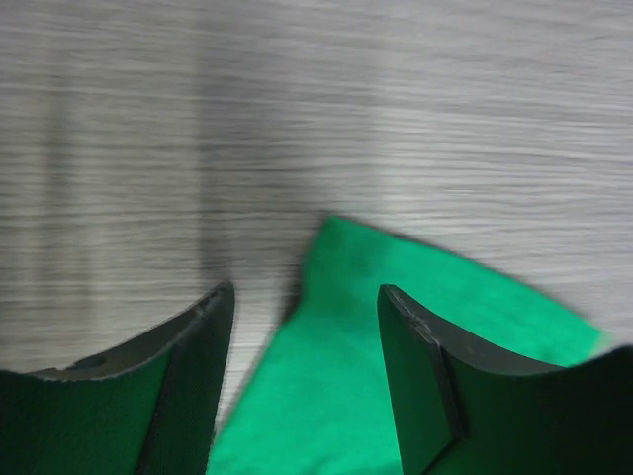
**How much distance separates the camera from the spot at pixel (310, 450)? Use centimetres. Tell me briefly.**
18.8 cm.

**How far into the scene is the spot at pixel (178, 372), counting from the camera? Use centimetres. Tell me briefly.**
About 8.1 cm from the camera.

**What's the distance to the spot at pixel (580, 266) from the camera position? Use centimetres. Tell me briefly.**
Looks like 19.0 cm.

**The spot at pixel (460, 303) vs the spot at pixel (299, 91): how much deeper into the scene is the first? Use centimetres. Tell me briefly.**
About 4.7 cm further away.

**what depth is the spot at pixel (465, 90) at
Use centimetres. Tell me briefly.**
Depth: 14.5 cm.

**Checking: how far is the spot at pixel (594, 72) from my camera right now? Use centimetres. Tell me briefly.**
15.5 cm or so.

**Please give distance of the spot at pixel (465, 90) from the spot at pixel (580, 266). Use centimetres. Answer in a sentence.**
It comes to 11.2 cm.

